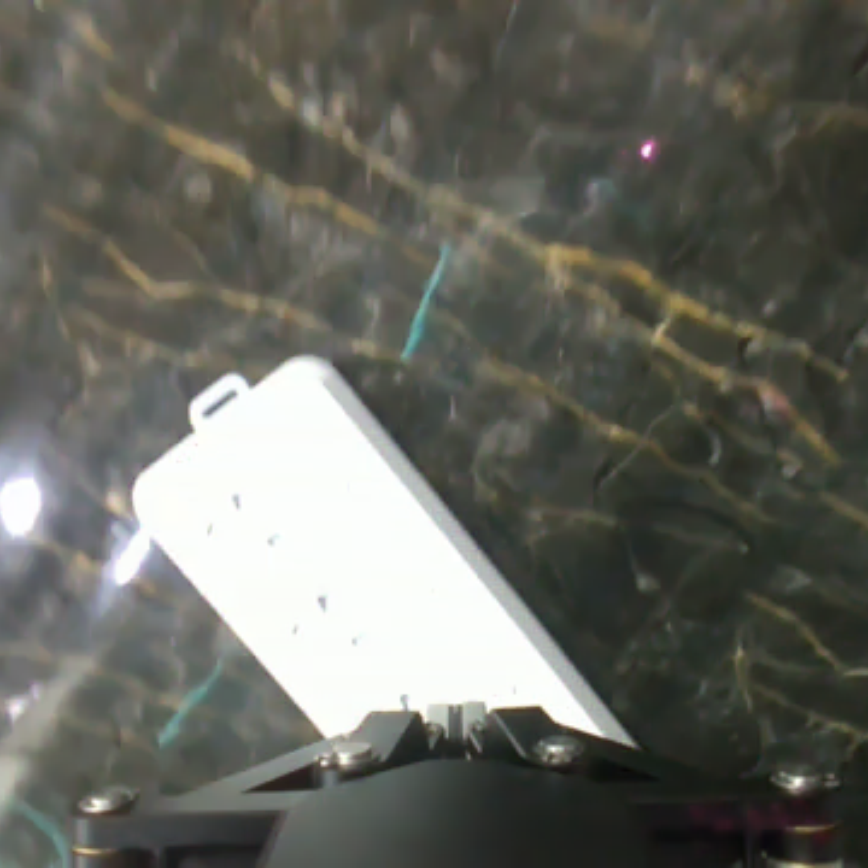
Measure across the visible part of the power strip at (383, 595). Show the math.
Actual size ≈ 7.6 cm
Edge pixels: (277, 681), (463, 532)
Size in pixels = √((463 - 277)² + (681 - 532)²) = 238 px
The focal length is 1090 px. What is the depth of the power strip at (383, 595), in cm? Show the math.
Depth = focal length · actual size / size in pixels = 1090 · 7.6 / 238 = 34.8 cm
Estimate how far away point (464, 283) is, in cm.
34.3
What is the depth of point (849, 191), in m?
0.328
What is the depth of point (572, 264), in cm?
33.9
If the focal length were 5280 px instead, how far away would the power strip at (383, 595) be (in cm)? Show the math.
Depth = focal length · actual size / size in pixels = 5280 · 7.6 / 238 = 168.6 cm
